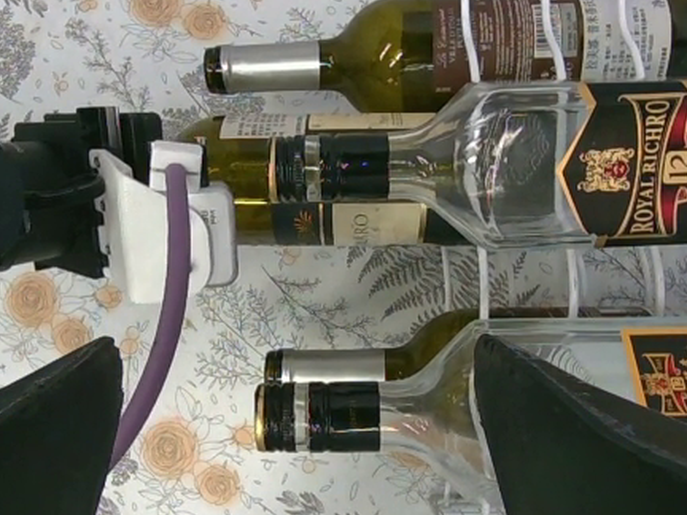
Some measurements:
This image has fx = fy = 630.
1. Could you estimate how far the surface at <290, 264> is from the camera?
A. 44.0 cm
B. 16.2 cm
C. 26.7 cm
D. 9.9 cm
A. 44.0 cm
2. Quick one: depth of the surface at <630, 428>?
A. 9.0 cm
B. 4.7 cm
A. 9.0 cm
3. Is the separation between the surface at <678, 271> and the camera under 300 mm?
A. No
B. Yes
A. No
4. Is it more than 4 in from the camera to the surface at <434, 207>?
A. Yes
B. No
A. Yes
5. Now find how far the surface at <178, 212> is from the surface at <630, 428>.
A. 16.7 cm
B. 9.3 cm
A. 16.7 cm
